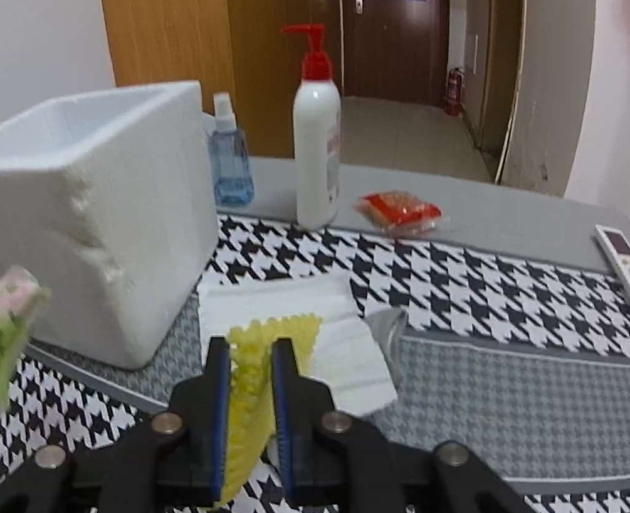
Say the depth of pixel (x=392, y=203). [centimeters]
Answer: Looking through the camera, pixel (x=392, y=203) is about 40.0 centimeters away.
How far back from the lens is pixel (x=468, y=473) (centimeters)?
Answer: Relative to the camera, pixel (x=468, y=473) sits at a depth of 6.5 centimeters.
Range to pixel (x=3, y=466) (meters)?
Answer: The distance between the lens and pixel (x=3, y=466) is 0.165 meters.
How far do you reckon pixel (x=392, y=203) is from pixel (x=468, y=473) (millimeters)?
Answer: The actual distance between pixel (x=392, y=203) and pixel (x=468, y=473) is close to 352 millimeters.
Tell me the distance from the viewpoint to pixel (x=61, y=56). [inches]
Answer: From the viewpoint of this photo, pixel (x=61, y=56) is 42.6 inches away.
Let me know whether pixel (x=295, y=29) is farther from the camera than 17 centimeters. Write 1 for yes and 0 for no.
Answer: 1
